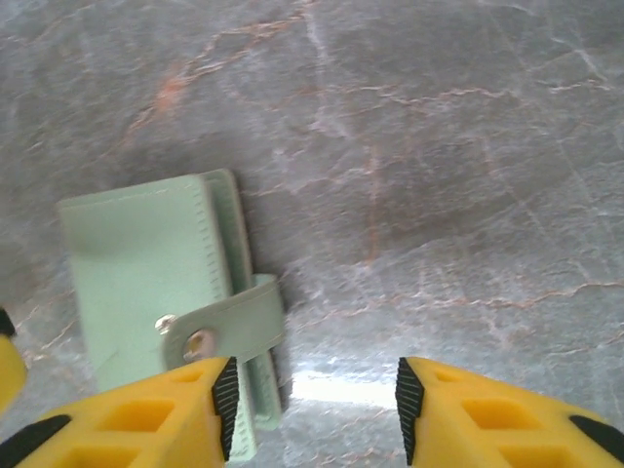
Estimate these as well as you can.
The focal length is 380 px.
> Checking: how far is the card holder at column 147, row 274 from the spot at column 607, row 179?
15.8 cm.
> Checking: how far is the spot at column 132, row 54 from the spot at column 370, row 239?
12.0 cm.
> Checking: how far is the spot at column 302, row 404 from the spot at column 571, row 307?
10.4 cm.
